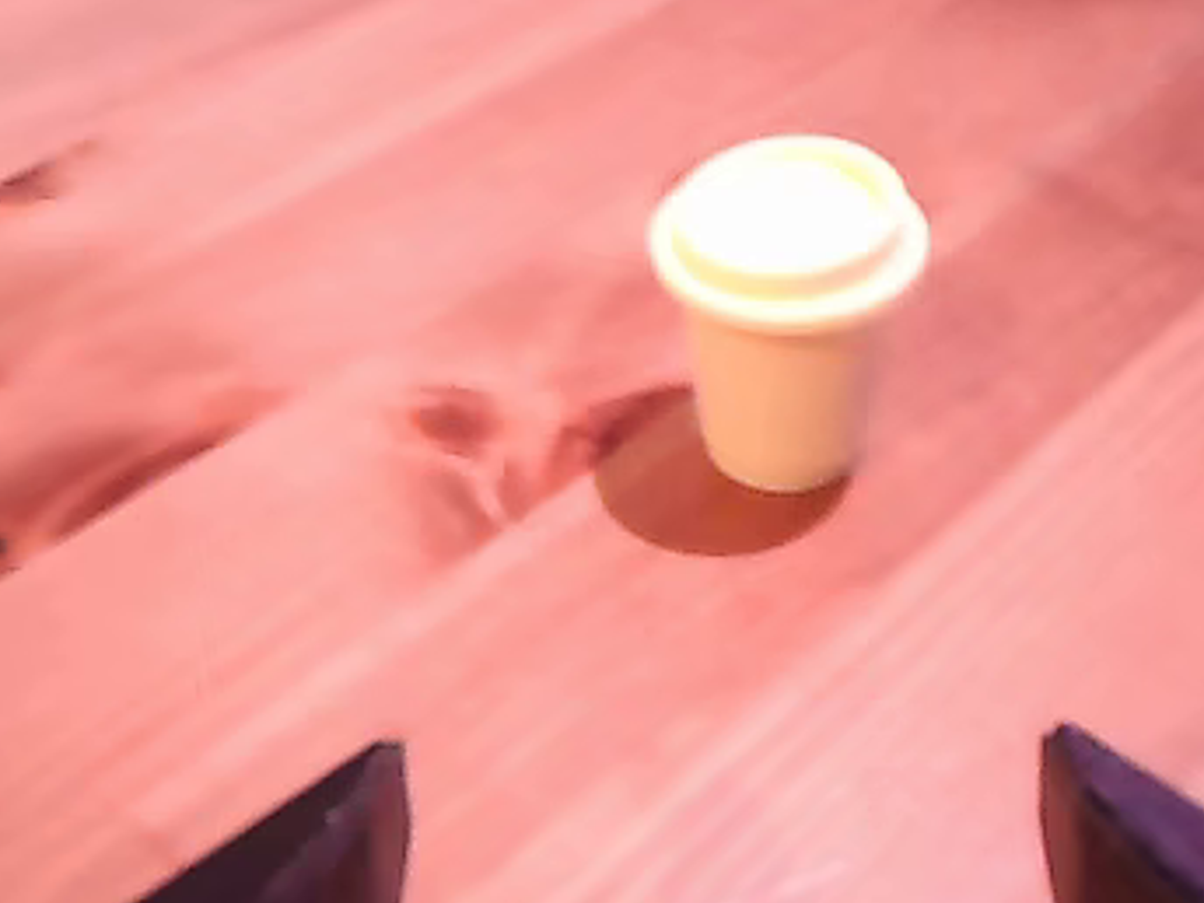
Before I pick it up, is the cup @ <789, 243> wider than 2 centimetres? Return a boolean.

True

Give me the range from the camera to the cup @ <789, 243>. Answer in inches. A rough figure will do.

The depth is 8 inches.

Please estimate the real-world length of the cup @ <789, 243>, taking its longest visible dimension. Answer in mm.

Roughly 48 millimetres at its longest.

